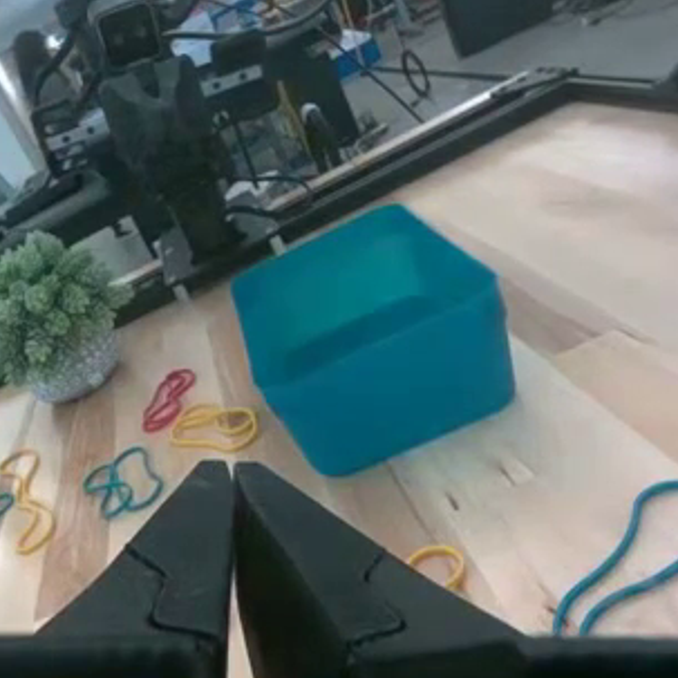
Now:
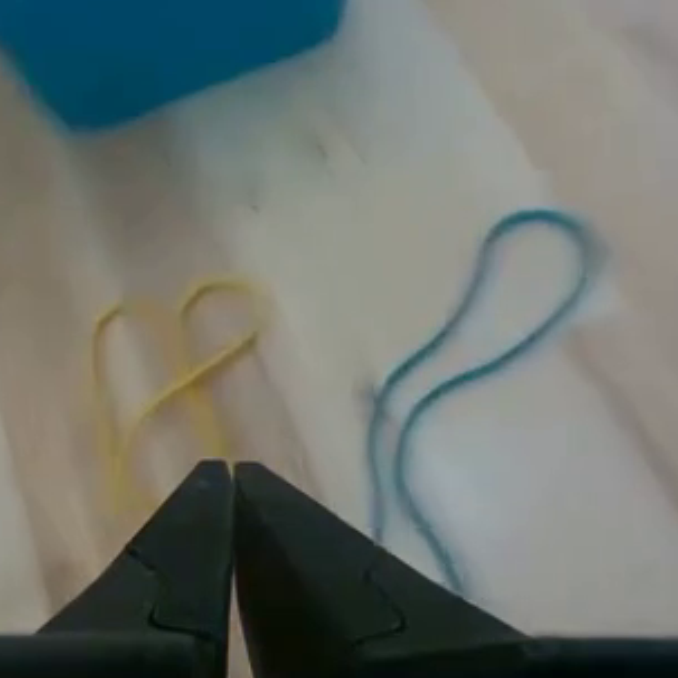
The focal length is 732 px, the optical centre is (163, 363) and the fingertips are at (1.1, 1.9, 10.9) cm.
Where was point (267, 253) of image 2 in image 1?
[466, 532]
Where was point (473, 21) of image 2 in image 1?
[610, 387]
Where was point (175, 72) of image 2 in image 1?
[396, 431]
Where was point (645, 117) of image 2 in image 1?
out of view
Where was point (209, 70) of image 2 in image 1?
[420, 430]
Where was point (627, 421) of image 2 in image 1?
out of view
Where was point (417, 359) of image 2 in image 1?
[589, 585]
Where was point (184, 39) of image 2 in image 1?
[399, 408]
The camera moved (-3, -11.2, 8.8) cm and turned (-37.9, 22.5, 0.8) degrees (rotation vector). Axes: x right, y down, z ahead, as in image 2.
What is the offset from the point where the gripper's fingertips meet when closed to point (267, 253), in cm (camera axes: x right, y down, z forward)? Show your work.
Match in image 1: (466, 532)
Lens distortion: small
With the camera's turn undone = (466, 532) rotated by (37.9, -22.5, -0.8) degrees = (162, 20)
Disparity in y = 20 - 253 = -233 px
Pixels from centre = 20 - 363 = -343 px
Depth = (focal length · move down - pixels from centre · move ahead) / disparity = (732 · (-11.2) - (-343) · 8.8) / (-233) = (-8198.4 - (-3018.4)) / (-233) = -5180 / (-233) = 22.2 cm
Right of the camera = (x - centre x) · depth / focal length = (267 - 163) · 22.2 / 732 = 3.2 cm
Down from the camera = (y - centre y) · depth / focal length = (253 - 363) · 22.2 / 732 = -3.3 cm
Offset = (right, down, depth) - fingertips = (3.2, -3.3, 22.2) - (1.1, 1.9, 10.9) = (2.1, -5.2, 11.3) cm
Between the fingers? no
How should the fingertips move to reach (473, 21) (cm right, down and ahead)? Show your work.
Match in image 1: (610, 387)
Lens distortion: small
With the camera's turn undone = (610, 387) rotated by (37.9, -22.5, -0.8) degrees = (319, -139)
Disparity in y = -139 - 21 = -160 px
Pixels from centre = -139 - 363 = -502 px
Depth = (focal length · move down - pixels from centre · move ahead) / disparity = (732 · (-11.2) - (-502) · 8.8) / (-160) = (-8198.4 - (-4417.6)) / (-160) = -3780.8 / (-160) = 23.6 cm
Right of the camera ≈ 10.1 cm
Down from the camera ≈ -11.2 cm
Offset = (right, down, depth) - fingertips = (10.1, -11.2, 23.6) - (1.1, 1.9, 10.9) = (9.0, -13.1, 12.7) cm
Between the fingers? no
